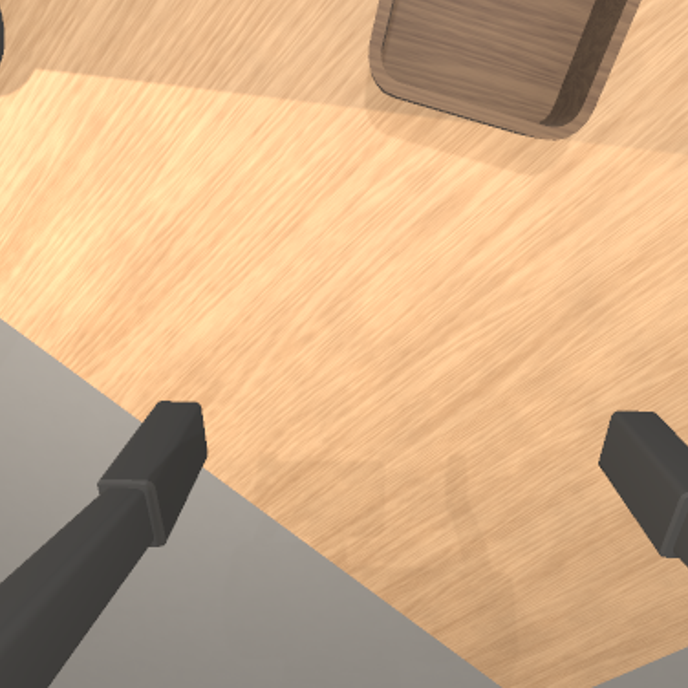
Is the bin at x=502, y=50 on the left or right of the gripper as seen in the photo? Right
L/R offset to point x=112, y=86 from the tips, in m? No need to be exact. Left: 0.17 m
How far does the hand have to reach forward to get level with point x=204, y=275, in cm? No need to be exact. Approximately 26 cm
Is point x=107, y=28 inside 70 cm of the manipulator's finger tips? Yes
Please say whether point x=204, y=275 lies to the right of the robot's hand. No
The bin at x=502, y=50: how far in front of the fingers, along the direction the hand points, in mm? Approximately 247 mm
